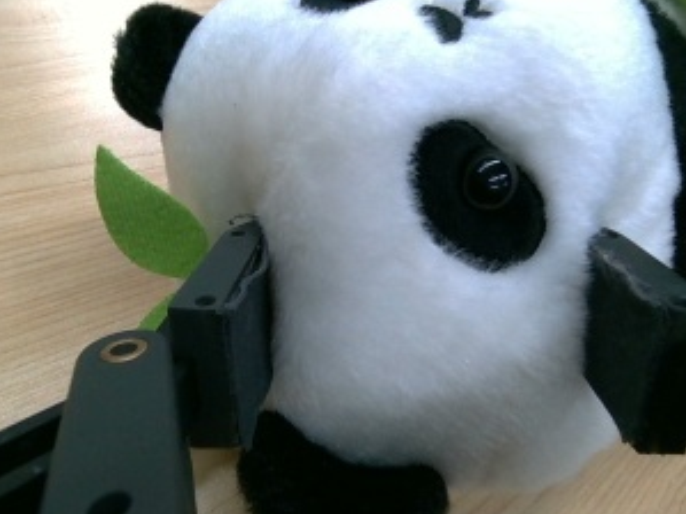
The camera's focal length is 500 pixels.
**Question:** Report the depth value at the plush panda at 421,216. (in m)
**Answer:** about 0.073 m

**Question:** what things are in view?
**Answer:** a plush panda, green felt leaves, a black gripper and a wooden surface

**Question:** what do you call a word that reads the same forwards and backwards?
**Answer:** a palindrome

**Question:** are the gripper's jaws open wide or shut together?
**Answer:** they're open wide, with one on each side of the toy.

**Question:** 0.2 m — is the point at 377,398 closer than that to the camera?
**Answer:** yes

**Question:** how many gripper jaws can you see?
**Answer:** there are two gripper jaws in view.

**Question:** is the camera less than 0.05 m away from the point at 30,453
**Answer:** no

